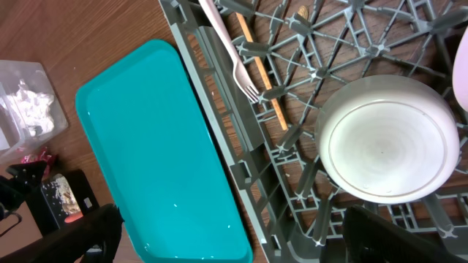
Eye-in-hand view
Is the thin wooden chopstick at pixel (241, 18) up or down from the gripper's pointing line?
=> up
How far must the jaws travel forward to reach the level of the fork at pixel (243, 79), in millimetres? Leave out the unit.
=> 231
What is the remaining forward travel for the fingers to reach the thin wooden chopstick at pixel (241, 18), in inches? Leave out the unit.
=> 9.3
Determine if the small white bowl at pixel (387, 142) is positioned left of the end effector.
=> nope
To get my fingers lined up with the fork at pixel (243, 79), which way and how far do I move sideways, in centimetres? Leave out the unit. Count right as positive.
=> 1.2
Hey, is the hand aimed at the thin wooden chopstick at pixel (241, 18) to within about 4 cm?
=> nope
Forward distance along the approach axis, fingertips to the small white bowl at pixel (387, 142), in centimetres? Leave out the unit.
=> 9.6
